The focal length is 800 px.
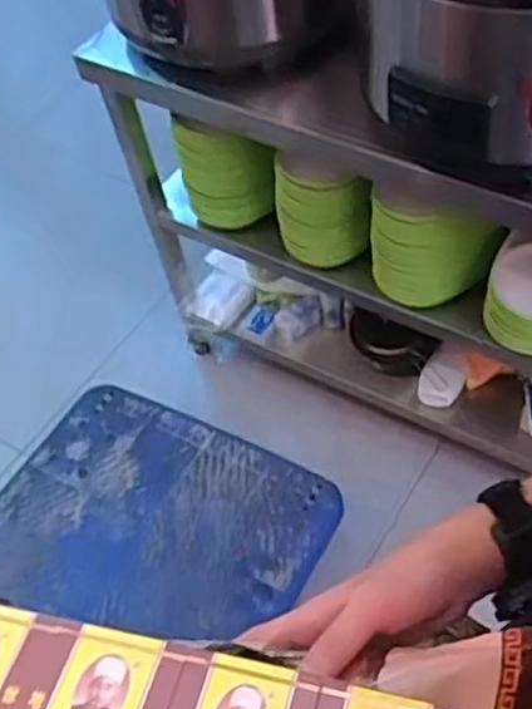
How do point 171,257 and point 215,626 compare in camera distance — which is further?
point 171,257

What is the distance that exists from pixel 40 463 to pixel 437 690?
1369 mm

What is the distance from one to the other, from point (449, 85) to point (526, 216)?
0.801 ft

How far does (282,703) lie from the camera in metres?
0.330

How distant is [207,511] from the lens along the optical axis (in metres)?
1.519

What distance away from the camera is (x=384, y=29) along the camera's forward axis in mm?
938

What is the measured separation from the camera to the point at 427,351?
1605 millimetres

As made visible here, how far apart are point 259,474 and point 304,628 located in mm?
1128

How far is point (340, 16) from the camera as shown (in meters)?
1.230

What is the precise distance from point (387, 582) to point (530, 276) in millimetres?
931

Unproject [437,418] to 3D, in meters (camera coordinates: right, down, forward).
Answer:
(0.363, 0.136, 1.661)

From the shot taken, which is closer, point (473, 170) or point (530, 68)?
point (530, 68)

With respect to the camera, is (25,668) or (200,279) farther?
(200,279)

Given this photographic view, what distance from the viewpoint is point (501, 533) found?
0.418 meters

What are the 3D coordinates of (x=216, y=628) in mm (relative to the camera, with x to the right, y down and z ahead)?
(-84, 481, 1411)

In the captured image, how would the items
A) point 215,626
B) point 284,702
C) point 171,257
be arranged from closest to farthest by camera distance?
point 284,702, point 215,626, point 171,257

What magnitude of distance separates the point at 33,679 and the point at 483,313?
105.2 cm

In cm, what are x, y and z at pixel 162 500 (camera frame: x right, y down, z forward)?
(-19.3, 28.1, 156.5)

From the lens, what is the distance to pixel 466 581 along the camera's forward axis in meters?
0.419

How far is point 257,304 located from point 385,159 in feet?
2.482

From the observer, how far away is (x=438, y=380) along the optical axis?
5.275 ft

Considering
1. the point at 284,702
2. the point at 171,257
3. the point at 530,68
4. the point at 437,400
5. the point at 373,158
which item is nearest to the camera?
the point at 284,702

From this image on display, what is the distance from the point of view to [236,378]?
6.615 ft
